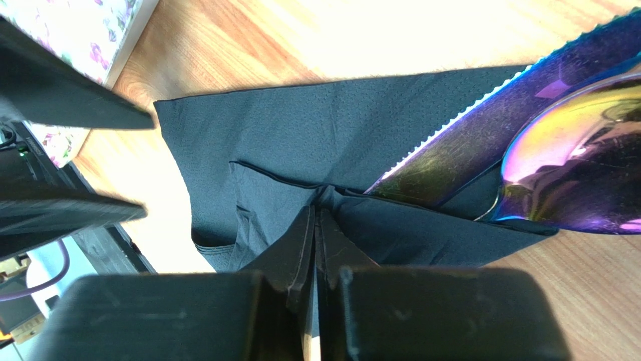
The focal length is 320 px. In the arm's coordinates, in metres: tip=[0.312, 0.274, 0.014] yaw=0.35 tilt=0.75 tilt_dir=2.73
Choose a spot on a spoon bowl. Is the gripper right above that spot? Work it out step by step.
Spoon bowl: at (579, 173)
Spot straight below the gripper: (315, 216)
Offset right in the picture ≈ 0.088 m
Offset up in the picture ≈ 0.041 m
Picture right, in the arm's axes = (cos(yaw), sin(yaw)) = (cos(0.35), sin(0.35)) = (0.939, 0.343)
Picture up, in the arm's axes = (-sin(yaw), cos(yaw)) = (-0.343, 0.939)
Move = offset right · picture right + offset up · picture up = 0.088 · (0.939, 0.343) + 0.041 · (-0.343, 0.939) = (0.069, 0.069) m
Goal = tip + move = (0.312, 0.274) + (0.069, 0.069) = (0.381, 0.343) m
Length of the move = √(0.069² + 0.069²) = 0.098 m
Lined up (within 0.02 m)? 0.098 ≥ 0.02, so no
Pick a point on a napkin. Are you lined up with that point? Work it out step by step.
Napkin: at (319, 196)
Spot straight below the gripper: (315, 216)
Offset right in the picture ≈ 0.003 m
Offset up in the picture ≈ 0.011 m
Picture right, in the arm's axes = (cos(yaw), sin(yaw)) = (cos(0.35), sin(0.35)) = (0.939, 0.343)
Picture up, in the arm's axes = (-sin(yaw), cos(yaw)) = (-0.343, 0.939)
Move = offset right · picture right + offset up · picture up = 0.003 · (0.939, 0.343) + 0.011 · (-0.343, 0.939) = (-0.001, 0.011) m
Goal = tip + move = (0.312, 0.274) + (-0.001, 0.011) = (0.311, 0.285) m
Length of the move = √((-0.001)² + 0.011²) = 0.011 m
Lined up (within 0.02 m)? 0.011 < 0.02, so yes
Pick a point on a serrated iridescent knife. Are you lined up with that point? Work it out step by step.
Serrated iridescent knife: at (481, 143)
Spot straight below the gripper: (315, 216)
Offset right in the picture ≈ 0.063 m
Offset up in the picture ≈ 0.044 m
Picture right, in the arm's axes = (cos(yaw), sin(yaw)) = (cos(0.35), sin(0.35)) = (0.939, 0.343)
Picture up, in the arm's axes = (-sin(yaw), cos(yaw)) = (-0.343, 0.939)
Move = offset right · picture right + offset up · picture up = 0.063 · (0.939, 0.343) + 0.044 · (-0.343, 0.939) = (0.044, 0.063) m
Goal = tip + move = (0.312, 0.274) + (0.044, 0.063) = (0.356, 0.337) m
Length of the move = √(0.044² + 0.063²) = 0.077 m
Lined up (within 0.02 m)? 0.077 ≥ 0.02, so no
